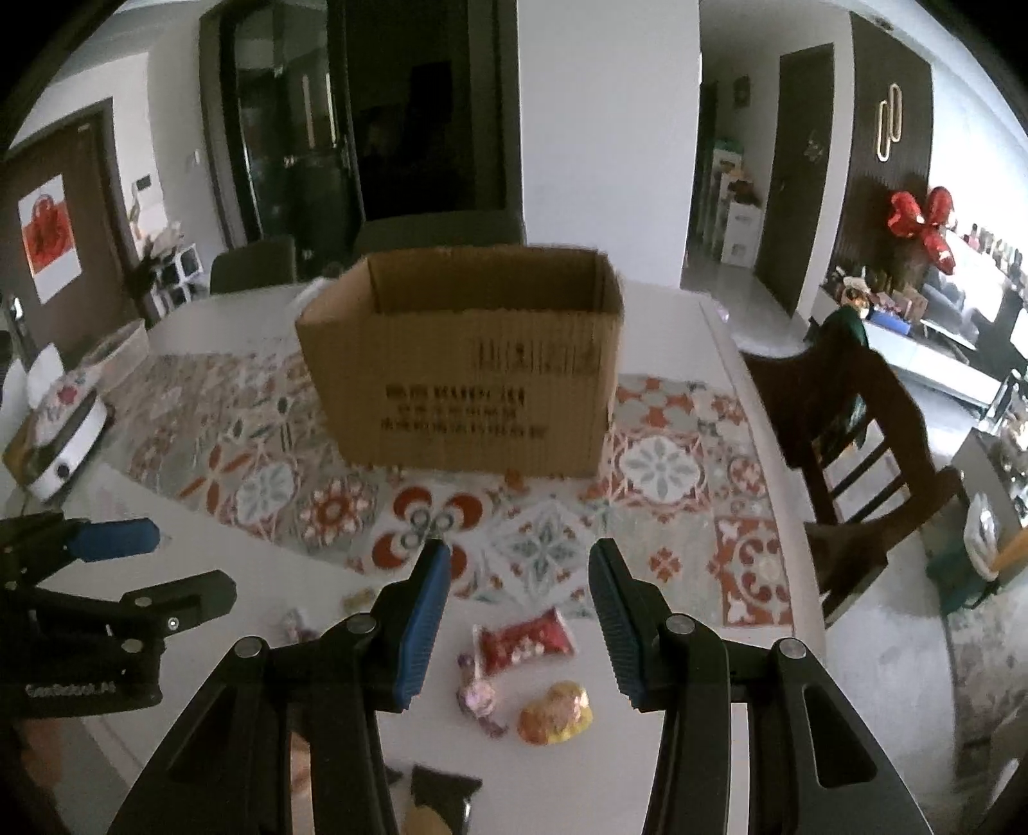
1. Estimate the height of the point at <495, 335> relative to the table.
It's 135 millimetres up.
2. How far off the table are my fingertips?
The drop is 136 millimetres.
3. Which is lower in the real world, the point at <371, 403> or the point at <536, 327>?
The point at <371, 403> is lower.
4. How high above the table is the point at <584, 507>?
It's 0 millimetres up.
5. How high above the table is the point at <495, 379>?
It's 101 millimetres up.
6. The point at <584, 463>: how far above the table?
It's 21 millimetres up.
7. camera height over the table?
The camera is at 253 millimetres.
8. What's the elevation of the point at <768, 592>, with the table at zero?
Its height is 0 millimetres.
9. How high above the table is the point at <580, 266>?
It's 131 millimetres up.
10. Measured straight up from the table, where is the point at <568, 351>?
It's 125 millimetres up.
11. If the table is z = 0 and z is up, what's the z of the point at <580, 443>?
It's 44 millimetres up.
